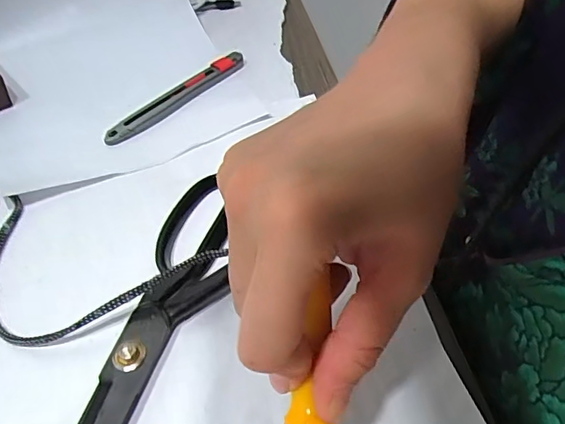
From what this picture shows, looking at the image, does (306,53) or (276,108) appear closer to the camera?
(276,108)

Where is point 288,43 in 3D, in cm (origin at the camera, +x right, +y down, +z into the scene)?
(0.6, -16.1, 46.7)

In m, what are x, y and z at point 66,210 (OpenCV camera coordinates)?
(-0.141, -0.001, 0.322)

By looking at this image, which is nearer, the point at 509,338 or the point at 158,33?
the point at 509,338

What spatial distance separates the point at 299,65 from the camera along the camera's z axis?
444 millimetres

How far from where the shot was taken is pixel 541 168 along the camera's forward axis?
0.209 meters

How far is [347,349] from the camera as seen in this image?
17.6cm

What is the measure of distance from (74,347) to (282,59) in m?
0.306

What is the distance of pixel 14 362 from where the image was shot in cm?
25.7

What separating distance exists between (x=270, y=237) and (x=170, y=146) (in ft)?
0.783

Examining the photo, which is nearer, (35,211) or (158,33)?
(35,211)

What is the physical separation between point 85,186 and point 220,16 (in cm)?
27.2

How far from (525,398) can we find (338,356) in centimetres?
10.4

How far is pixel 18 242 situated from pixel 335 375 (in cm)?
22.7

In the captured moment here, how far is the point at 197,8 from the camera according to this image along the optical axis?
0.520 meters

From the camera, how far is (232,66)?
431mm

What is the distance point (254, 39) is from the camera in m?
0.473

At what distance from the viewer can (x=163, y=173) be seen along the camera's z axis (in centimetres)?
34.7

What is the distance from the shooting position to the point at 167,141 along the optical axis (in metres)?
0.367

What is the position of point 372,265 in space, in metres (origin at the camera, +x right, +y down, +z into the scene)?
(0.032, 0.019, 0.173)

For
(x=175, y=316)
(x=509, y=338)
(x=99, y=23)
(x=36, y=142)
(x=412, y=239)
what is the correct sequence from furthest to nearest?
1. (x=99, y=23)
2. (x=36, y=142)
3. (x=175, y=316)
4. (x=509, y=338)
5. (x=412, y=239)

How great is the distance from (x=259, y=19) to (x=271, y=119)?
0.163 metres

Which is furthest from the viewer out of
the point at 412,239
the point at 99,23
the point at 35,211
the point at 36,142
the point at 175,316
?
the point at 99,23
